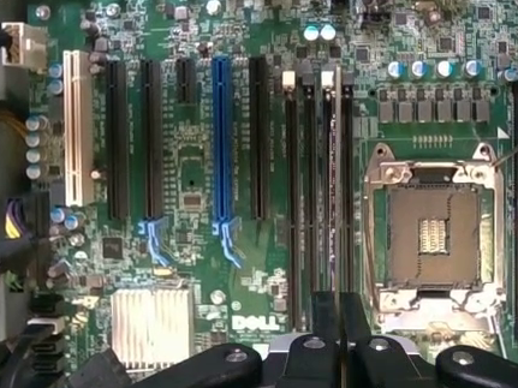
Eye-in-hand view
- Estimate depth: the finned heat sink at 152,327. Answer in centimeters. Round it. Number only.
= 26
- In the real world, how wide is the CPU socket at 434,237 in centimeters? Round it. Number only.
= 8
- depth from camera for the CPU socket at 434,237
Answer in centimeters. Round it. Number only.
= 26
